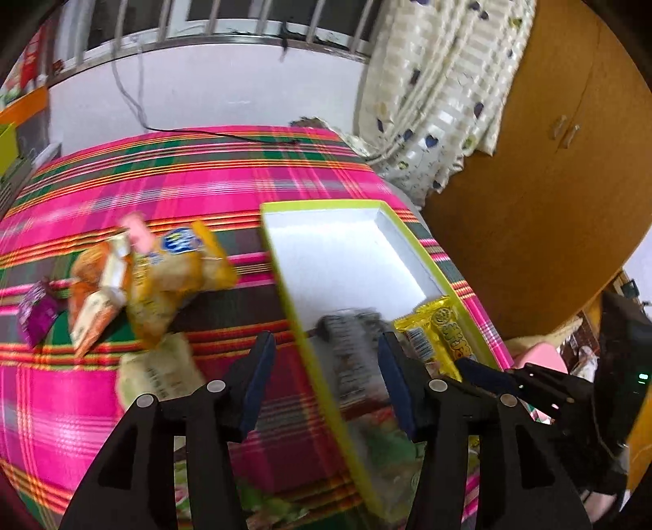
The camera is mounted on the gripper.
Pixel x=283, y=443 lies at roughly 14 centimetres from the camera.
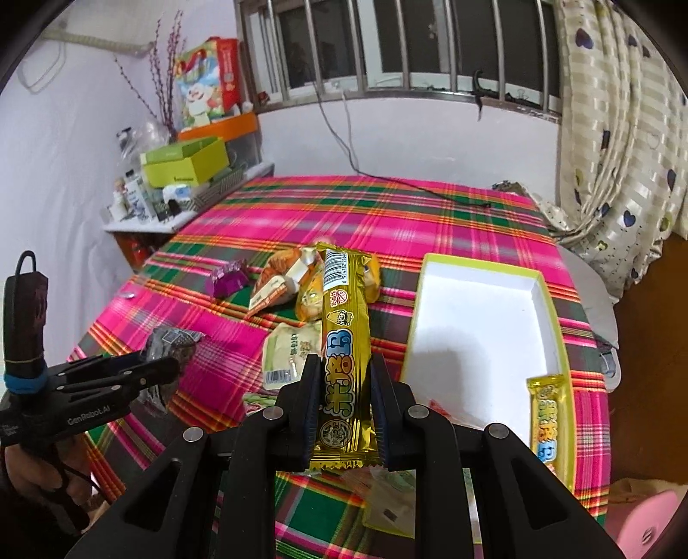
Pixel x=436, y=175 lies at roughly 73 centimetres from the camera.
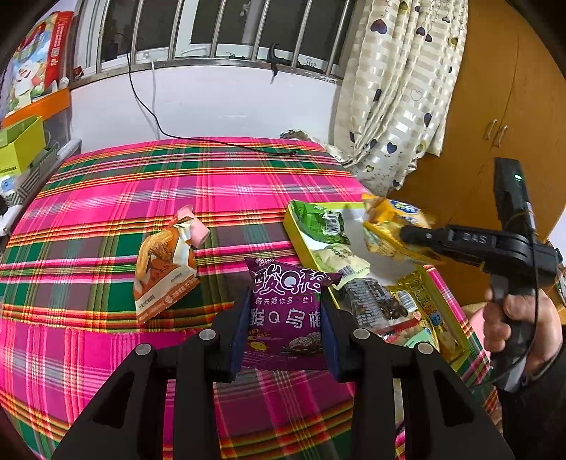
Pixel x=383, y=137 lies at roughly 74 centimetres from the camera.
